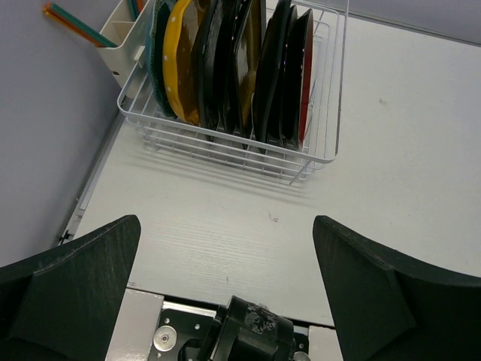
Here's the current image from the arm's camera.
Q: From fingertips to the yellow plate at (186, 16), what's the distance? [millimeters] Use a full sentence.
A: The distance separating the yellow plate at (186, 16) from the fingertips is 312 millimeters.
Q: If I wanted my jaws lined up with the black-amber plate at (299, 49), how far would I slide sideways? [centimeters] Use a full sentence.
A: Measured sideways from the fingers, the position of the black-amber plate at (299, 49) is 7.9 centimeters right.
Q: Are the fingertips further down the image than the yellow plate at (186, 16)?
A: Yes.
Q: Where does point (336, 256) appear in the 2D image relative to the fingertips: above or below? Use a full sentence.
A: Point (336, 256) appears below the fingertips in the 2D image.
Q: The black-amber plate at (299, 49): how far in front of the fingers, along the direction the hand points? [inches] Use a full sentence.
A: The forward offset of the black-amber plate at (299, 49) from the gripper's fingertips along the tool axis is 10.6 inches.
